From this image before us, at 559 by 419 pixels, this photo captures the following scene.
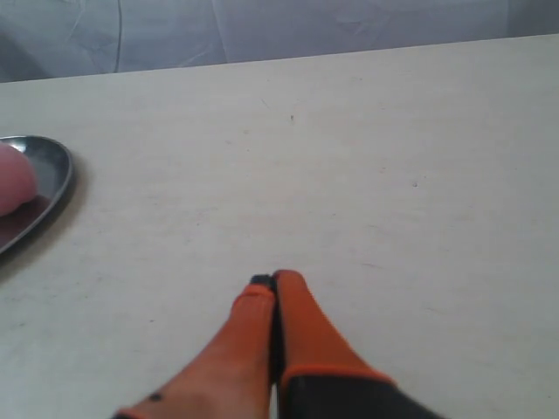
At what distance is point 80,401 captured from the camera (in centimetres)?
27.6

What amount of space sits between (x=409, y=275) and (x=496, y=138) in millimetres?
198

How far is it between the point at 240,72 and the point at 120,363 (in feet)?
1.508

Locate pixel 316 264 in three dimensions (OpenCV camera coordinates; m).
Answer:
(0.030, 0.057, 0.336)

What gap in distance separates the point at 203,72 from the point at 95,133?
19.3cm

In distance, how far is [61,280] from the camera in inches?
14.30

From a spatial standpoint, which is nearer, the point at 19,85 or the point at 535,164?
the point at 535,164

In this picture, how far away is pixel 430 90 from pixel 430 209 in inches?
8.41

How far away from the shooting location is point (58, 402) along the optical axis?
0.913 ft

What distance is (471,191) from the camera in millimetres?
374

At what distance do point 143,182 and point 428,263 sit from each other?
0.295 m

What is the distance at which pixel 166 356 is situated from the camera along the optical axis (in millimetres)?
293

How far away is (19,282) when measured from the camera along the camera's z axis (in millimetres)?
369

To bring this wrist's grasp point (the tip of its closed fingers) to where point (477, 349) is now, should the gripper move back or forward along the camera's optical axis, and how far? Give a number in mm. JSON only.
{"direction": "forward", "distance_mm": 146}

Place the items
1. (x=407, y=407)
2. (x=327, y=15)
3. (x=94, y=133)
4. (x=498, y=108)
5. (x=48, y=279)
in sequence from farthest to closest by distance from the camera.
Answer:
(x=327, y=15) > (x=94, y=133) > (x=498, y=108) > (x=48, y=279) > (x=407, y=407)

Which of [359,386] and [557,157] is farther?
[557,157]

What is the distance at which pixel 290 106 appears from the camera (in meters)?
0.539

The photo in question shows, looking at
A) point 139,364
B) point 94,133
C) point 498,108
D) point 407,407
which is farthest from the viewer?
point 94,133

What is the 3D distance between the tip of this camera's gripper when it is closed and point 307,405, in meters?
0.059

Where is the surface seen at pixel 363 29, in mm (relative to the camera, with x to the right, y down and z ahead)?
(144, -273, 732)

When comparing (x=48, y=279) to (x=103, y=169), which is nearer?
(x=48, y=279)

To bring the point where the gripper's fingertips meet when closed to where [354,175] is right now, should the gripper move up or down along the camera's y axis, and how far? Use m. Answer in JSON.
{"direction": "up", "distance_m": 0.046}

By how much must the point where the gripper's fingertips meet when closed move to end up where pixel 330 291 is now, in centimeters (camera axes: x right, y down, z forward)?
(3.8, 4.2, 19.3)

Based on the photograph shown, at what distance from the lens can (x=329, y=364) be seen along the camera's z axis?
0.074 metres

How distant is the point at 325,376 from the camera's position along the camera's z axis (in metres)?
0.070

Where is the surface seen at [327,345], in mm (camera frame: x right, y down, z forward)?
(9, 29, 81)
